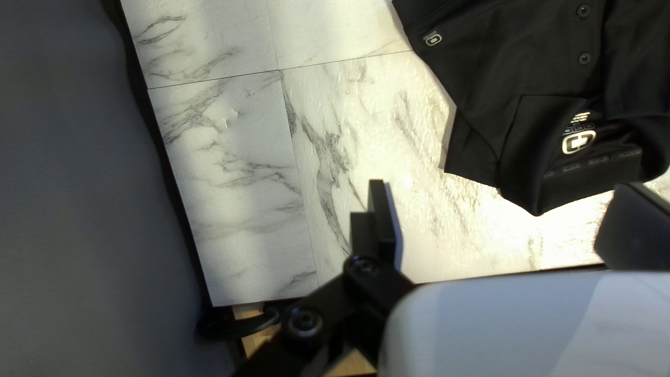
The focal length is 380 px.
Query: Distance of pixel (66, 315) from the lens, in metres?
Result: 0.33 metres.
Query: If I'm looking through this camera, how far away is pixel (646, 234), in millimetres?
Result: 123 millimetres.
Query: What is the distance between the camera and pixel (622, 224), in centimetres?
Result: 13 centimetres.
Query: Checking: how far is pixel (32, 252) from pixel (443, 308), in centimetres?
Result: 35 centimetres.
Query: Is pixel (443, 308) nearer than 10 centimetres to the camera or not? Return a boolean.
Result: True
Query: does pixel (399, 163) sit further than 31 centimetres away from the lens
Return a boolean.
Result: True
